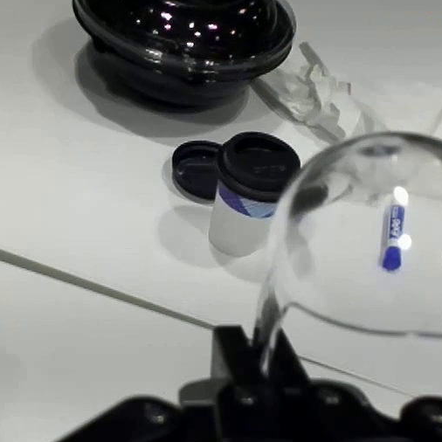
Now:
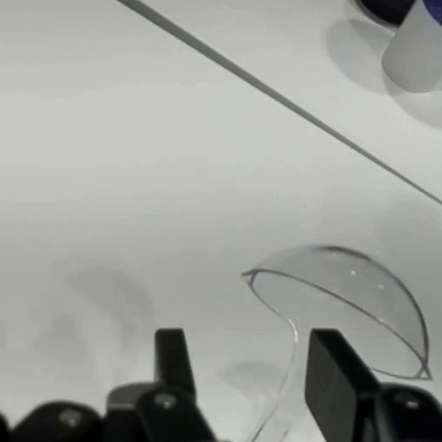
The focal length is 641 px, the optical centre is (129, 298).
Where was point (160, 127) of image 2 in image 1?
[28, 356]
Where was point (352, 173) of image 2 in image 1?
[200, 347]
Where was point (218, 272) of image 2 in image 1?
out of view
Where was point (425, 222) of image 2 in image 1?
hidden
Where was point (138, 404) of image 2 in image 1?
on the gripper
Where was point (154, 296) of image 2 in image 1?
out of view
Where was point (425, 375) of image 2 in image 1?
out of view
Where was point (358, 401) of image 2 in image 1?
on the gripper
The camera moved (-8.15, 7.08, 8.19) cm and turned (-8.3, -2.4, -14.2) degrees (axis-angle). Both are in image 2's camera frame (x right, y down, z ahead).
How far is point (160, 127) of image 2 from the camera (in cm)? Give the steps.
In image 1: (28, 356)
Lens distortion: small
With the camera's turn undone = (28, 356) rotated by (8.3, 2.4, 14.2) degrees = (55, 241)
Disparity in y = 241 − 127 = 114 px
Pixels from centre = 241 − 298 = -57 px
Depth = (focal length × move down − pixels from centre × move ahead) / disparity = (641 × 7.08 − (-57) × 8.19) / 114 = (4538.28 − (-466.83)) / 114 = 5005.11 / 114 = 43.9 cm
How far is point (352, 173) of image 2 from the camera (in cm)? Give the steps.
In image 1: (200, 347)
Lens distortion: small
With the camera's turn undone = (200, 347) rotated by (8.3, 2.4, 14.2) degrees = (224, 274)
Disparity in x = 224 − 352 = -128 px
Pixels from centre = 224 − 129 = 95 px
Depth = (focal length × move right − pixels from centre × move ahead) / disparity = (641 × (-8.15) − 95 × 8.19) / (-128) = (-5224.15 − 778.05) / (-128) = -6002.2 / (-128) = 46.9 cm
